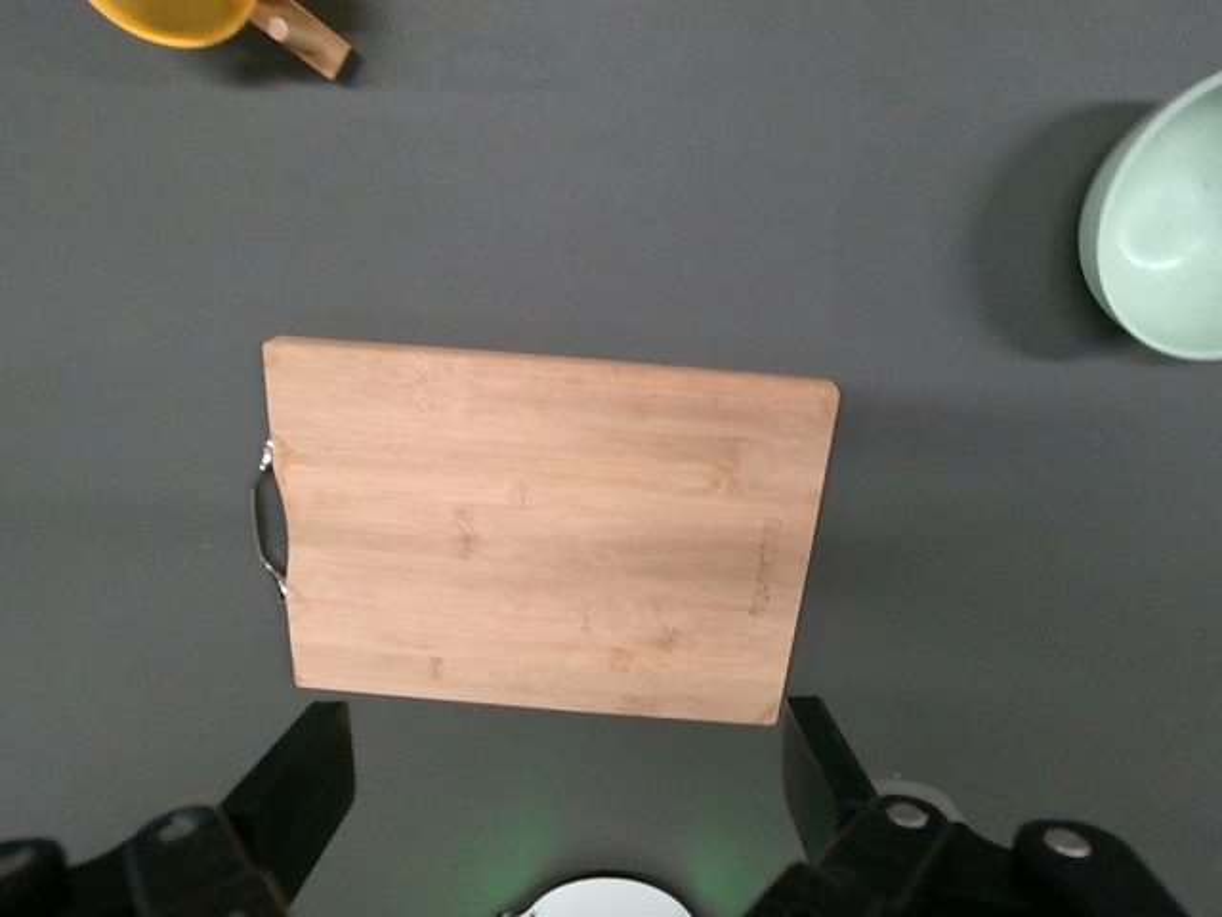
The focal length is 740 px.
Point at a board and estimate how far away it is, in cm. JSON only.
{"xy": [558, 533], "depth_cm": 45.8}
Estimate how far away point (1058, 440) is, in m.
0.44
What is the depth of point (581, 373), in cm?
42.3
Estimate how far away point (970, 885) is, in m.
0.10
